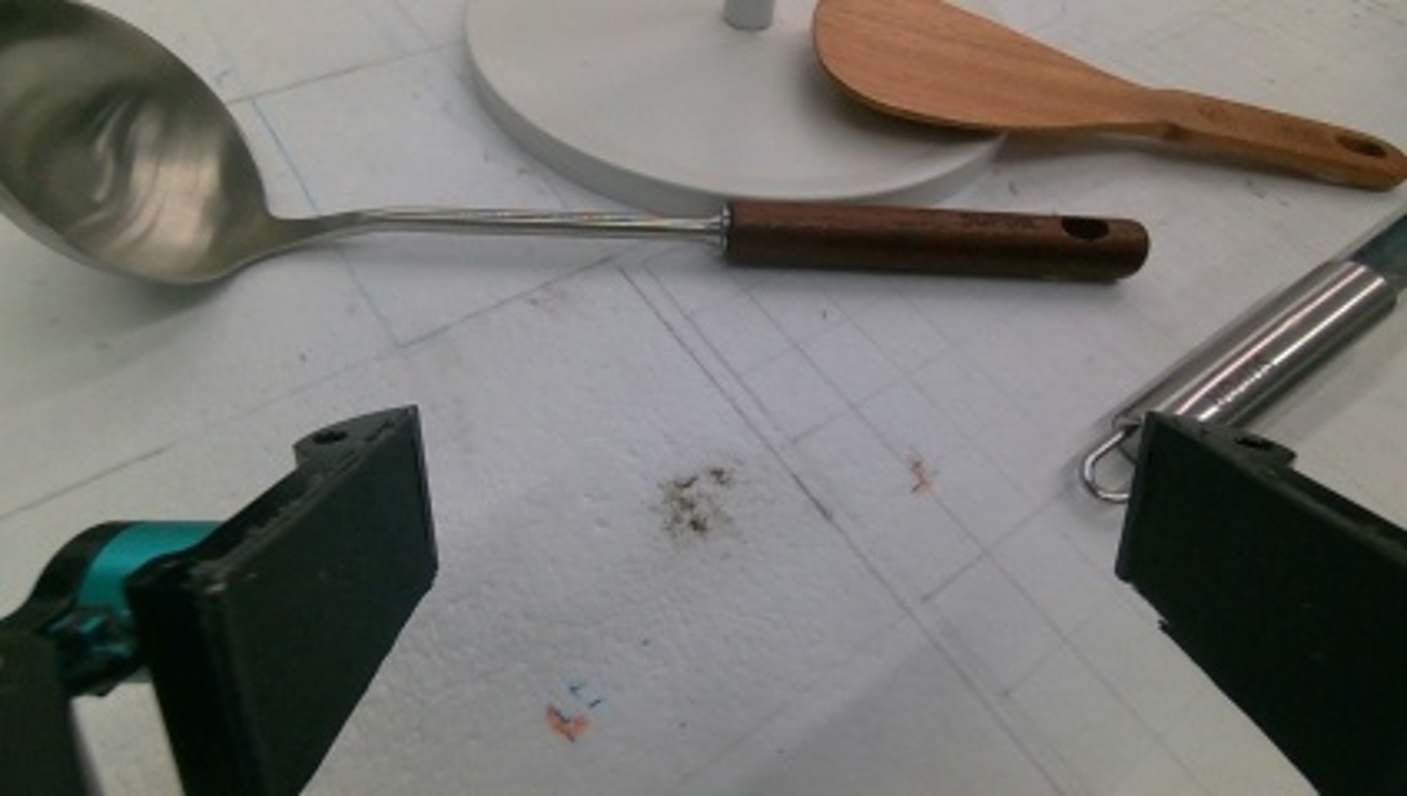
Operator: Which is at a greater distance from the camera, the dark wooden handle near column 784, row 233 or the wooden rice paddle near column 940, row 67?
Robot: wooden rice paddle
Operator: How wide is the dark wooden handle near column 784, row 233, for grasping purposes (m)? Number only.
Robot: 0.018
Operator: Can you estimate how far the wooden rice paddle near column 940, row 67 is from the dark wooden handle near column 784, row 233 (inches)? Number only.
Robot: 3.8
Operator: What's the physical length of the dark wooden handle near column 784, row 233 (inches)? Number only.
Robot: 4.9
